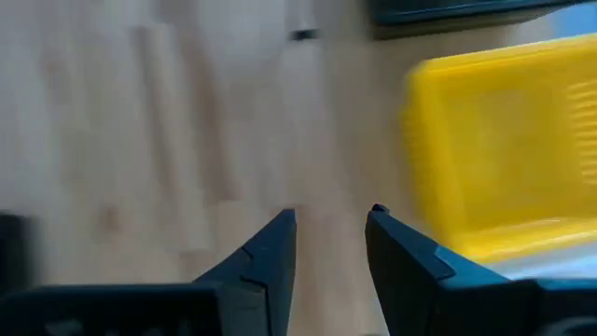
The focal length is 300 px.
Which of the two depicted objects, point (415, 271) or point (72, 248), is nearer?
point (415, 271)

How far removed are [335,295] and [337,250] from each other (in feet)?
0.181

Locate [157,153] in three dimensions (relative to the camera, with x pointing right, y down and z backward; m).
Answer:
(-0.174, -0.019, -0.358)

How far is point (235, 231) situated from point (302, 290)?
4.31 inches

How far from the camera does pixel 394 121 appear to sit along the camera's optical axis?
386 mm

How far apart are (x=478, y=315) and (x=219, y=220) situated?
1.120ft

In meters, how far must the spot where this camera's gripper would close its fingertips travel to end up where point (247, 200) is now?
0.269

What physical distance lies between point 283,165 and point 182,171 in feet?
0.394

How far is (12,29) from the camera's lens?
0.348 meters

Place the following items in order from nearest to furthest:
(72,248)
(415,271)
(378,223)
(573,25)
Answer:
1. (415,271)
2. (378,223)
3. (72,248)
4. (573,25)

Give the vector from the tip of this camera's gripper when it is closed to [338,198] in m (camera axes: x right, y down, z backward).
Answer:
(0.032, 0.017, -0.268)

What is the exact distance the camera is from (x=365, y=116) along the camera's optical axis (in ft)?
1.256

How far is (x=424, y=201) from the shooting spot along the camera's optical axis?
0.388 metres

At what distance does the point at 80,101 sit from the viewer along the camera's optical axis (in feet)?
1.155

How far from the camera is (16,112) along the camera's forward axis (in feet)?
1.131

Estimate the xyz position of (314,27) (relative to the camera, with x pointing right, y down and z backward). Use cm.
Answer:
(1.4, -17.9, -38.1)

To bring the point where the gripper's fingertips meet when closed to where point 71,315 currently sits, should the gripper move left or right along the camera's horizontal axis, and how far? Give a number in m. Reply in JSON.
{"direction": "left", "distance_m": 0.038}

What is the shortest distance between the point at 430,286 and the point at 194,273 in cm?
34.8

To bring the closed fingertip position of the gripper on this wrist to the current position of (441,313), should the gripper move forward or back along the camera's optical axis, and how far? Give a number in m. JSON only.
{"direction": "back", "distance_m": 0.050}

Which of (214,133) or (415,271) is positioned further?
(214,133)

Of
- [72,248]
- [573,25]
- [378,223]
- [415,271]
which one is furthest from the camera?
[573,25]

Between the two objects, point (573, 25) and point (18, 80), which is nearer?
point (18, 80)

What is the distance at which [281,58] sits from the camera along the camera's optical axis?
37.6 centimetres

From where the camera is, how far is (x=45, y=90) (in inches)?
13.73

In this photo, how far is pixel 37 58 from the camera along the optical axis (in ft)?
1.147

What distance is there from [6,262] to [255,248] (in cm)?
42.3

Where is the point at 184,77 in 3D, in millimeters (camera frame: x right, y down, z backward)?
(-144, -112, -364)
